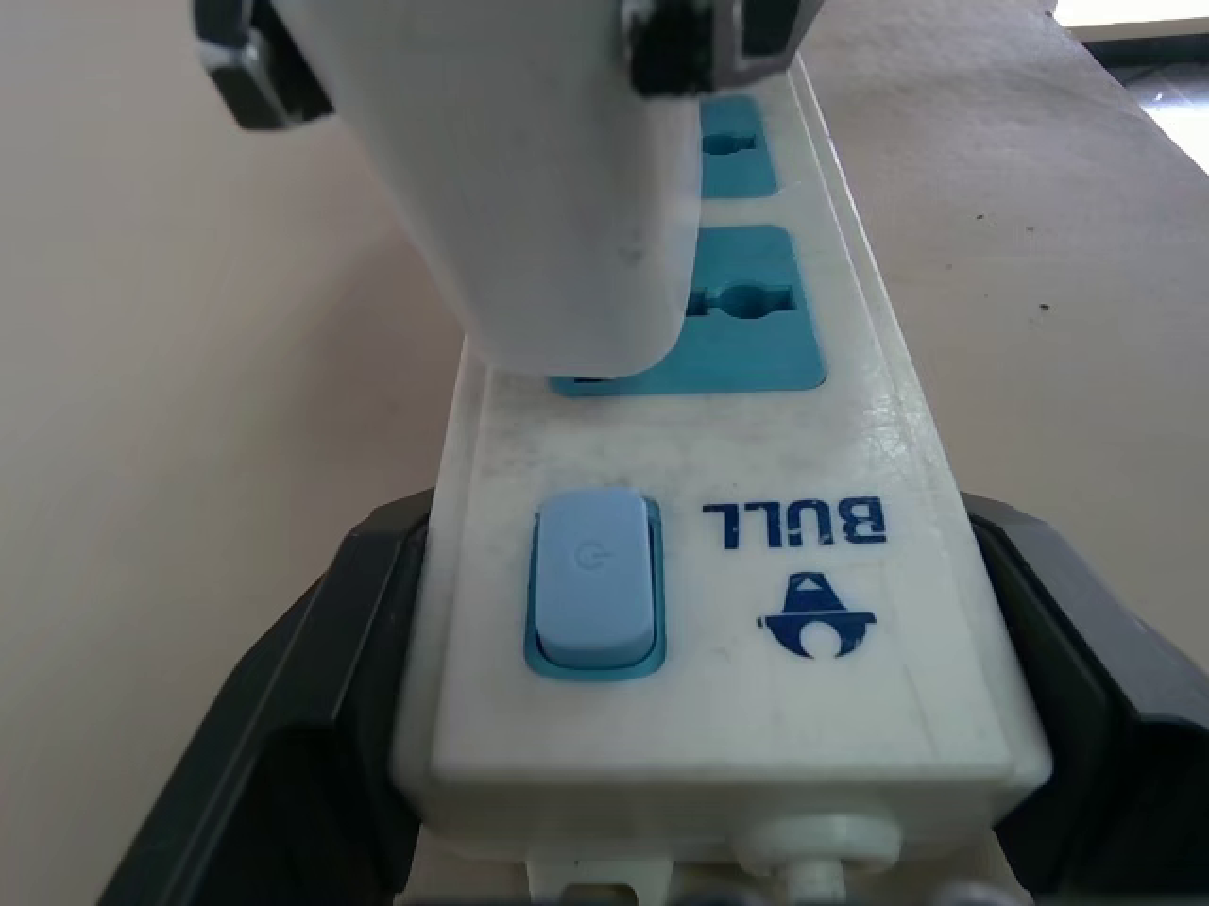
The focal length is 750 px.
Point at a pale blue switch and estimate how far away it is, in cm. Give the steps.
Pixel: (594, 584)
Edge pixels: (587, 489), (597, 668)
Size in the image = sqrt((597 - 587)**2 + (668 - 489)**2) = 179 px
Real size ~ 1.8 cm
Depth = focal length * real size / size in the image = 750 * 1.8 / 179 = 7.5 cm
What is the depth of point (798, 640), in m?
0.069
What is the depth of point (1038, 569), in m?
0.073
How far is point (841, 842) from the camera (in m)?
0.065
